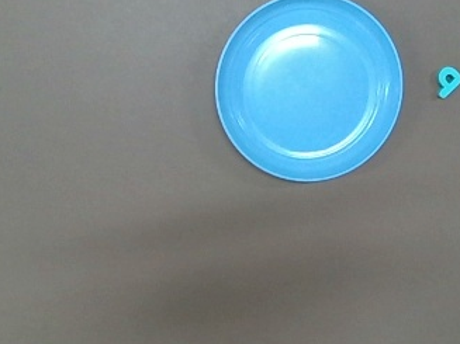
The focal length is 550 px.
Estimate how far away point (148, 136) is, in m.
0.597
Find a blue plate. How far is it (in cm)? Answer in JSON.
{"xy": [310, 70], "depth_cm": 58.4}
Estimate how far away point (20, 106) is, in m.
0.589
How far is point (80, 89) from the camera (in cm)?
58.8
